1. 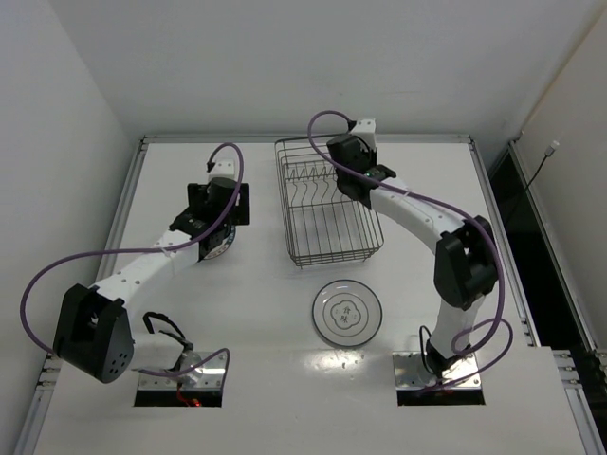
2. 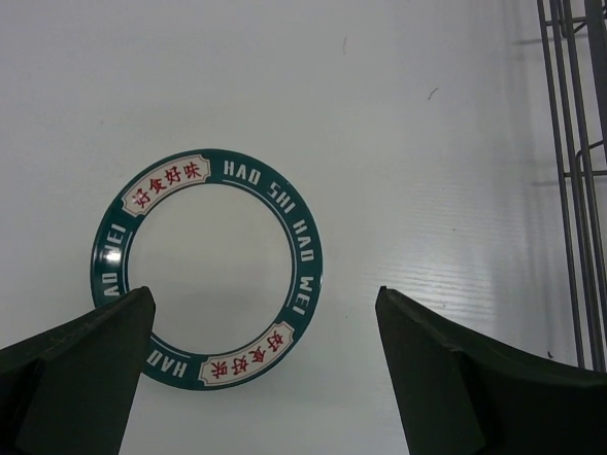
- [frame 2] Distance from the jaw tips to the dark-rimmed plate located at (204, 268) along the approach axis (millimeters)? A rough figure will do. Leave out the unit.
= 108
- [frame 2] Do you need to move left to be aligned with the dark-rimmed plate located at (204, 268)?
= yes
